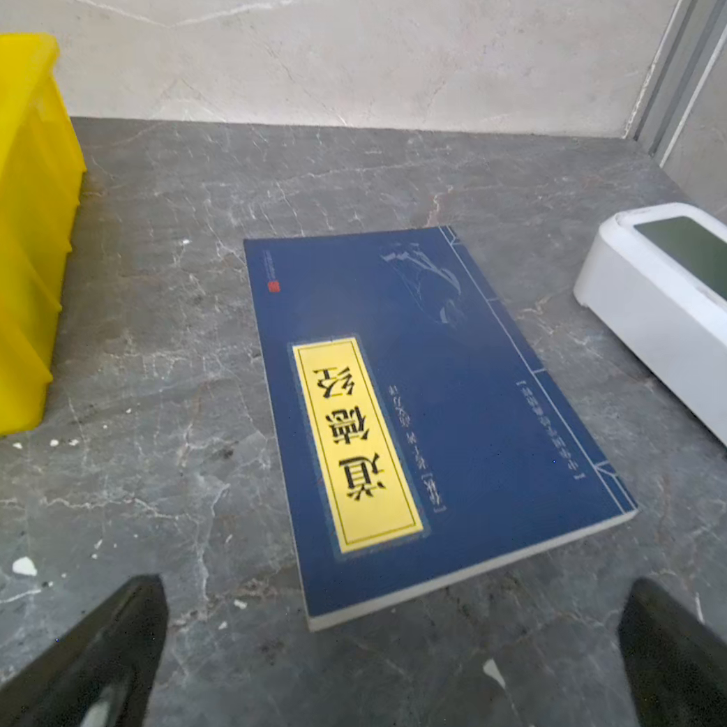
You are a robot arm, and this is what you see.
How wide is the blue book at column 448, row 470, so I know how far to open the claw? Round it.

13 cm

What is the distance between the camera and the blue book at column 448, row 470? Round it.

19 cm

